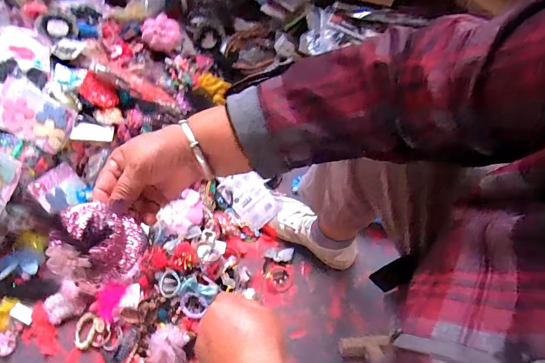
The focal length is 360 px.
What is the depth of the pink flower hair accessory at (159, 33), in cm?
91.6
